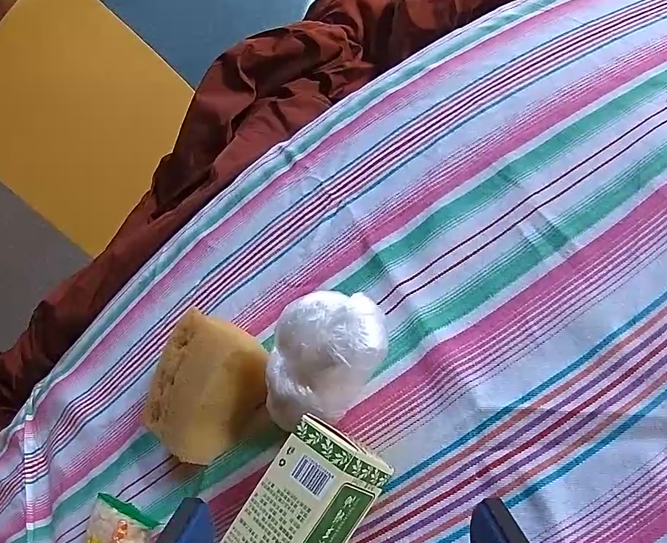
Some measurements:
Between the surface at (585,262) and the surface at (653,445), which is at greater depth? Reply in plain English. Between the surface at (585,262) and the surface at (653,445), the one lying at greater depth is the surface at (585,262).
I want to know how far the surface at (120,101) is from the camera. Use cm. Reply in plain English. From the look of it, the surface at (120,101) is 72.3 cm from the camera.
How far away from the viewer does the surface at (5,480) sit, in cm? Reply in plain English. Seen from the camera, the surface at (5,480) lies at a depth of 33.4 cm.
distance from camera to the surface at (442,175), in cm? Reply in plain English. The distance between the lens and the surface at (442,175) is 23.8 cm.
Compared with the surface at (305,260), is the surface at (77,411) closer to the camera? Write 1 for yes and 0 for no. 0
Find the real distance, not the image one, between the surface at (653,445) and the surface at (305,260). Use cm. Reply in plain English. The surface at (653,445) and the surface at (305,260) sit about 19.7 cm from each other.
